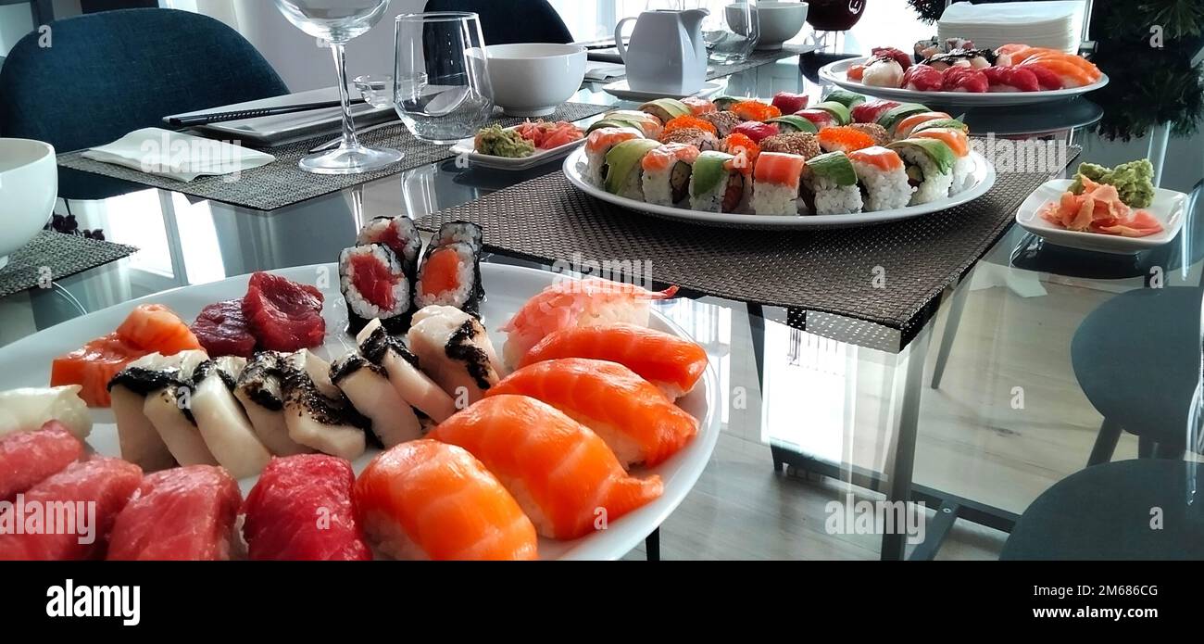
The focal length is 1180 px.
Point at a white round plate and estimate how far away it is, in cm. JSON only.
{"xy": [777, 220], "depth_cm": 70.7}
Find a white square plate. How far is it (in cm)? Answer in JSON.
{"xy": [1098, 241], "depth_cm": 69.8}
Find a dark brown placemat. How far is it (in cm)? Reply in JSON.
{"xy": [755, 254], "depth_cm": 70.3}
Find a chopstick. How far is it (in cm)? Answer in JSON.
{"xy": [249, 112], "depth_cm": 103.0}
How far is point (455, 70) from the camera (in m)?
0.93
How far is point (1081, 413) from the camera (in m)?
0.55
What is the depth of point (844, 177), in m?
0.71
